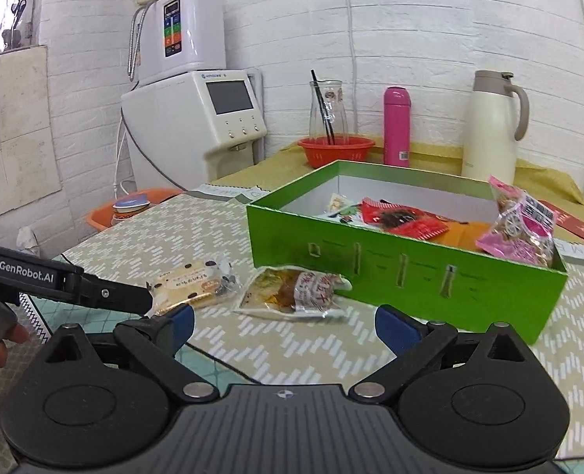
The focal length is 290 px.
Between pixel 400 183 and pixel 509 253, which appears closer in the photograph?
pixel 509 253

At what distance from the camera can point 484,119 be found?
0.47 meters

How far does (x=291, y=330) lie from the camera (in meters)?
0.22

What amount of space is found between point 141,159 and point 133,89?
0.28 meters

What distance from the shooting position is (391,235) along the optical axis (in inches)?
7.85

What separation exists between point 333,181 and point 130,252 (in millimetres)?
301

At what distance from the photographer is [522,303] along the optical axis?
0.515ft

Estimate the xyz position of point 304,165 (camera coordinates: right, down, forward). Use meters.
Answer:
(0.032, -0.175, 0.702)

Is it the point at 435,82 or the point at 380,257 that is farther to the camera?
the point at 435,82

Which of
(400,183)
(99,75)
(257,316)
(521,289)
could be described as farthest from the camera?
(99,75)

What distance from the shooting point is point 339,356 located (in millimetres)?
190

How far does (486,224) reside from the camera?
212mm

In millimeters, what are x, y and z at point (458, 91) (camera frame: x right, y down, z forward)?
(408, -353, 559)

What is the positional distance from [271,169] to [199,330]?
524 mm

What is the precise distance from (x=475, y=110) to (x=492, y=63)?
0.17 metres

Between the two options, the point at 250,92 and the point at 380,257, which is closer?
the point at 380,257

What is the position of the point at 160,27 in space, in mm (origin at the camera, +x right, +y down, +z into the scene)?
(-387, -623, 633)

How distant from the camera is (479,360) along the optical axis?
61 mm

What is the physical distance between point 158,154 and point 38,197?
0.46 metres

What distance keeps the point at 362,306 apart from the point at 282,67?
769mm

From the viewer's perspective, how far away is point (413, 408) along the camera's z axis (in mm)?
48

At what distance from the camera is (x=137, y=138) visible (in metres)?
0.84

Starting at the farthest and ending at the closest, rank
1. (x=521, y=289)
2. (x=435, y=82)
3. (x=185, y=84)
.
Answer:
(x=185, y=84), (x=435, y=82), (x=521, y=289)
